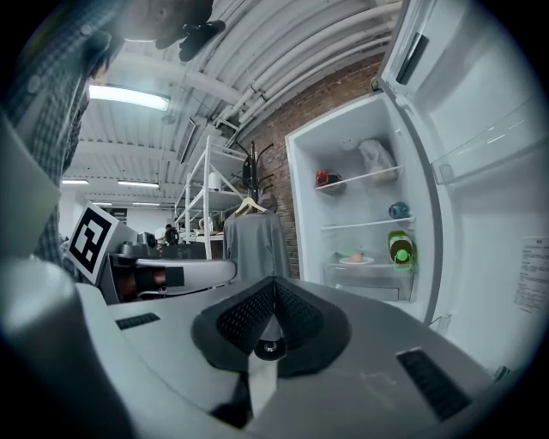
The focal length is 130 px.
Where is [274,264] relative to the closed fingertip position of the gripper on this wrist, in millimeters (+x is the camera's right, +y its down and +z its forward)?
(9, 239, 639)

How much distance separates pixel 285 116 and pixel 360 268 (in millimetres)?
1672

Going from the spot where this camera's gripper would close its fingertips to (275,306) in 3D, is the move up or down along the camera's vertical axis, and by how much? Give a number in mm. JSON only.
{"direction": "down", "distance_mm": 22}

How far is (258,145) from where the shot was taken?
1.647 m

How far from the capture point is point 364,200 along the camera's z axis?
692mm

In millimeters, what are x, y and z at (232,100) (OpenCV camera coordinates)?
(-570, -1541, 1355)

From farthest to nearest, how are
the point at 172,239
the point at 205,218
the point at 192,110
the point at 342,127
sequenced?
the point at 192,110 → the point at 172,239 → the point at 205,218 → the point at 342,127

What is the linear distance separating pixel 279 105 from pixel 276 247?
1751 mm

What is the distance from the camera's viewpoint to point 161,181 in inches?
140.98

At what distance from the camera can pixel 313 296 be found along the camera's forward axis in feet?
0.228

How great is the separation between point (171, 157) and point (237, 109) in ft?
7.466

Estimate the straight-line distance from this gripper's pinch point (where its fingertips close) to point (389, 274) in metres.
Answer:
0.530

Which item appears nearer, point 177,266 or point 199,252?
point 177,266

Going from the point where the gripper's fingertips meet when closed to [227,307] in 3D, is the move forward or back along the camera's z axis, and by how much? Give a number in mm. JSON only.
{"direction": "back", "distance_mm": 50}

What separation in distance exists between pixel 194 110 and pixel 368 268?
272.8 centimetres

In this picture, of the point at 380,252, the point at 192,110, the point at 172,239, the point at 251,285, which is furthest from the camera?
the point at 192,110

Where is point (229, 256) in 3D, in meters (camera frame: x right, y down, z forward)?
(-0.324, 0.296, 0.880)

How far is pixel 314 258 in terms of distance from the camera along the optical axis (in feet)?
1.768

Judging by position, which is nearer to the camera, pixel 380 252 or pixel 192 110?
pixel 380 252

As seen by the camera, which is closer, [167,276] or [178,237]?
[167,276]

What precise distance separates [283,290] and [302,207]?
0.453 m

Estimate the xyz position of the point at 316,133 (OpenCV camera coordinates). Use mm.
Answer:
(187, -364, 504)

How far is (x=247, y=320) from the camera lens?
0.068 meters

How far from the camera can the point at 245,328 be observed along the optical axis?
66 millimetres

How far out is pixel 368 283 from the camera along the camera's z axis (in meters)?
0.413

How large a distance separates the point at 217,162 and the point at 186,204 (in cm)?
88.7

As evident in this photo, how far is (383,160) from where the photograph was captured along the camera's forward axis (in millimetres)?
469
